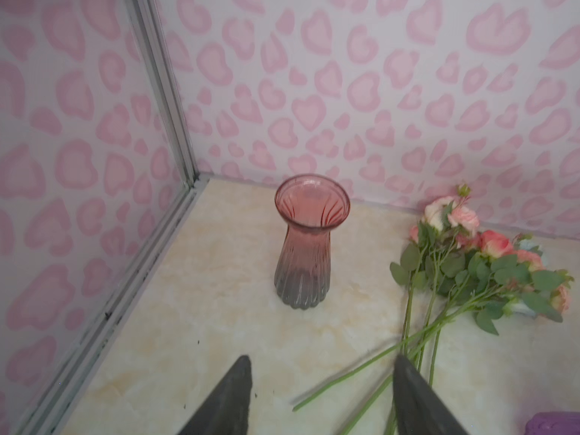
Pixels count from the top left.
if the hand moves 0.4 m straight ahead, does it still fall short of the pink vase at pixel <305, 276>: no
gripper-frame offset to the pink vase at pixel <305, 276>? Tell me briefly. Shift 0.019 m left, 0.155 m down and 0.258 m forward.
